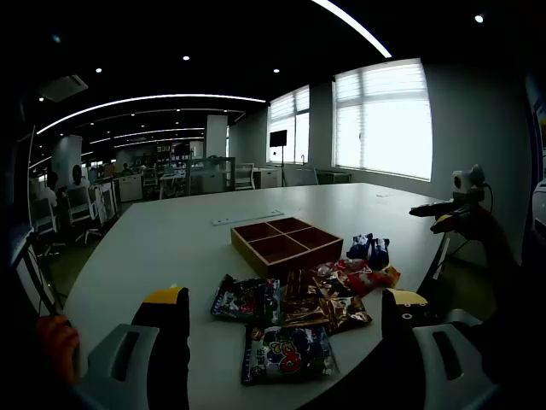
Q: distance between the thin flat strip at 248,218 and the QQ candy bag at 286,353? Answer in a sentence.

The distance from the thin flat strip at 248,218 to the QQ candy bag at 286,353 is 55.4 cm.

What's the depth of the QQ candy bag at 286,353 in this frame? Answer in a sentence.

Looking through the camera, the QQ candy bag at 286,353 is about 15.4 cm away.

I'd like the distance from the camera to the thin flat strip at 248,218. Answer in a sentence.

The thin flat strip at 248,218 sits 67.7 cm from the camera.

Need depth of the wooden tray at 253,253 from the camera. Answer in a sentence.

The camera sees the wooden tray at 253,253 at a depth of 34.1 cm.

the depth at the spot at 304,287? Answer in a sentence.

From where the picture was taken, the spot at 304,287 is about 28.4 cm away.

